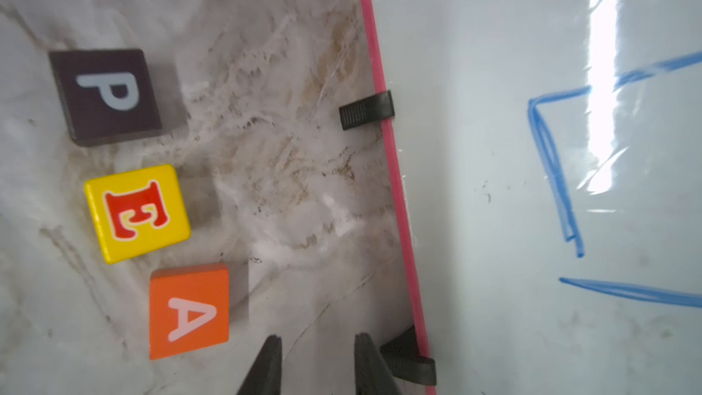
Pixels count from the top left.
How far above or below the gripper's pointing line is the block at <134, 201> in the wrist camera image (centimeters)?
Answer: up by 3.6
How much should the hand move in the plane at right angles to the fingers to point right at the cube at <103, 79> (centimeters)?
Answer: left by 8.2; up by 7.4
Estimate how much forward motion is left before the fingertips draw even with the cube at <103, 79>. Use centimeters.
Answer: 4.9
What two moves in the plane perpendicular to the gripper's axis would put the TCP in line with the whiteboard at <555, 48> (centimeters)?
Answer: right by 10.0; up by 8.3
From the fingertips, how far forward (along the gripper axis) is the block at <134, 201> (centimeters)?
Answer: 3.0
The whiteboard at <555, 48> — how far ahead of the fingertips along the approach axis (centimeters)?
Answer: 7.2
